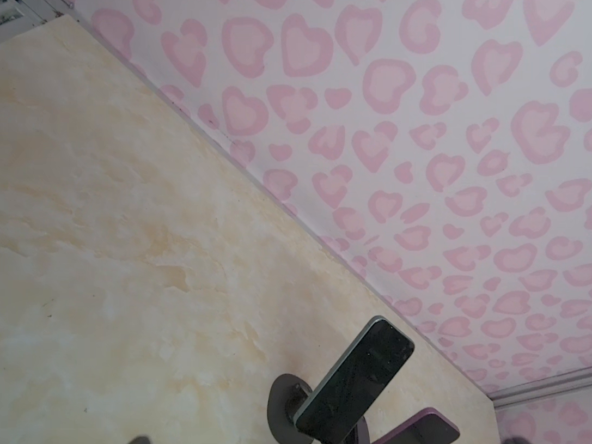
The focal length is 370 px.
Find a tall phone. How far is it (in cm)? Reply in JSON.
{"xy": [380, 348], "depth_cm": 39.5}
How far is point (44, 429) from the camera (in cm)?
27.9
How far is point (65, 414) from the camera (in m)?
0.292
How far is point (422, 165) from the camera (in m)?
0.578
